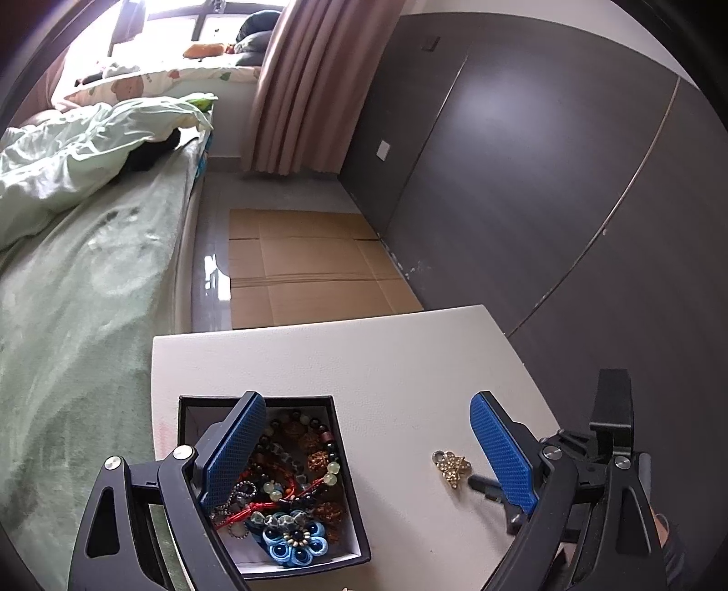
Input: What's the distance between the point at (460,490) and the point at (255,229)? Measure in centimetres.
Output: 113.3 cm
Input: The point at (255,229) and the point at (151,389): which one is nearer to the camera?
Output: the point at (151,389)
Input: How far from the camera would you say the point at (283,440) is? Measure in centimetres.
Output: 17.3 cm
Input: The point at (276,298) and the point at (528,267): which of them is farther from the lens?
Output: the point at (276,298)
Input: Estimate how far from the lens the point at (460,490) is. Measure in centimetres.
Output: 21.2 cm
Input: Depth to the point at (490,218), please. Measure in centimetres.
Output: 73.9 cm
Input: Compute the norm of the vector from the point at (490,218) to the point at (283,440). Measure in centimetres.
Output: 80.1 cm
